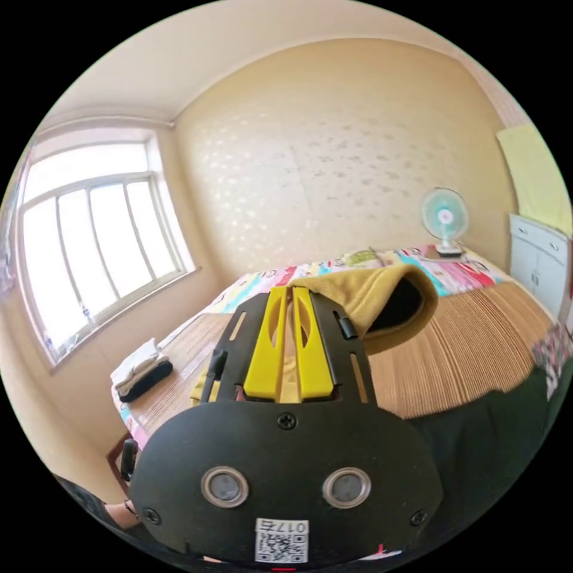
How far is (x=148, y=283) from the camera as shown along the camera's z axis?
158.1 cm

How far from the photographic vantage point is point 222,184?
5.420 feet

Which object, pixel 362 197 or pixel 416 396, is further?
pixel 362 197

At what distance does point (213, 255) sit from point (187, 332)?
54.07 inches

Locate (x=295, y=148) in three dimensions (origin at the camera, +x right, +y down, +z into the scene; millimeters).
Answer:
(91, -1383, 1251)

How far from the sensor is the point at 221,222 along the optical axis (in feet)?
6.225

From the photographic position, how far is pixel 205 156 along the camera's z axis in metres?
1.524

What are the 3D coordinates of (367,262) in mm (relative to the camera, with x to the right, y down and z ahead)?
(634, -244, 1213)

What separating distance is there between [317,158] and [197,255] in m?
1.829

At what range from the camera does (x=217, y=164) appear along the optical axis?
1.542m

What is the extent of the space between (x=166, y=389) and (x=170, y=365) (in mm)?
149

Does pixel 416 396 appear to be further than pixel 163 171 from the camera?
No

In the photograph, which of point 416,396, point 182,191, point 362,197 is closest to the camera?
point 416,396

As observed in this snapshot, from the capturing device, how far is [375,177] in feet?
3.783

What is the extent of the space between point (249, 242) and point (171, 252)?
110.9 centimetres

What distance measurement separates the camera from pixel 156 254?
67.57 inches

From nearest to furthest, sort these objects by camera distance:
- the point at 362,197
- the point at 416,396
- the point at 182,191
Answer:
the point at 416,396, the point at 362,197, the point at 182,191

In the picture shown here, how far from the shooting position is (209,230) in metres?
2.014

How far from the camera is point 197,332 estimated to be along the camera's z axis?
42.77 inches

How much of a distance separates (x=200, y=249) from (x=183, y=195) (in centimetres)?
81.3

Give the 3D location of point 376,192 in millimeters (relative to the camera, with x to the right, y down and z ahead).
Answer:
(810, -906, 1214)

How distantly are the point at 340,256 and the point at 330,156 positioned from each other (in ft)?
3.202

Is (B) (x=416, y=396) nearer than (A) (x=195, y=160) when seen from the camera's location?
Yes
